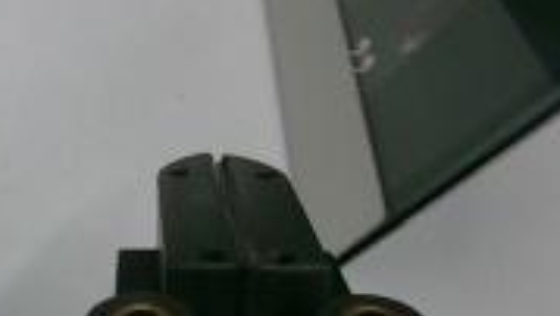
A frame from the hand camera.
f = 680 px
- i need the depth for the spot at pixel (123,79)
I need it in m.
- approximately 0.19 m
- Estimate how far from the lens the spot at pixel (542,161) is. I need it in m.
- approximately 0.23 m
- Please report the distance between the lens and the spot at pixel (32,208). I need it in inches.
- approximately 6 in
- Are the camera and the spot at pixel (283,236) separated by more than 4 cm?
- yes
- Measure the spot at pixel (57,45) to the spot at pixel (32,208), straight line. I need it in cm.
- approximately 5 cm
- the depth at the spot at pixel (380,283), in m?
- approximately 0.18 m
